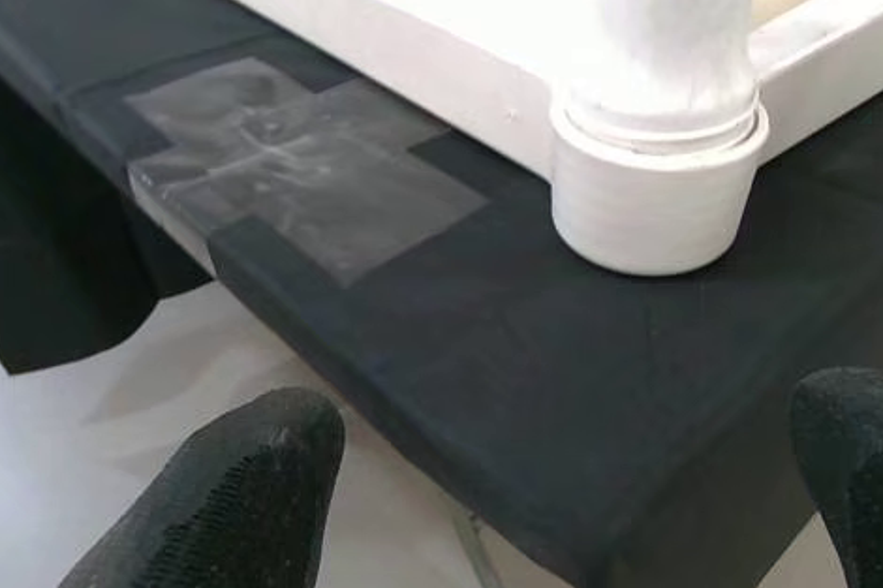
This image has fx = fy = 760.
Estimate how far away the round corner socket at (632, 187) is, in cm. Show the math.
Real span ≈ 5.5 cm
Opposite edges: (552, 185), (747, 192)
Apparent span = √((747 − 552)² + (192 − 185)²) = 195 px
Distance = focal length × real span / apparent span = 760 × 5.5 / 195 = 21.4 cm
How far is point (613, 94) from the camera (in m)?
0.20
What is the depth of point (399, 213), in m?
0.24
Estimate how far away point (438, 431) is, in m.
0.18
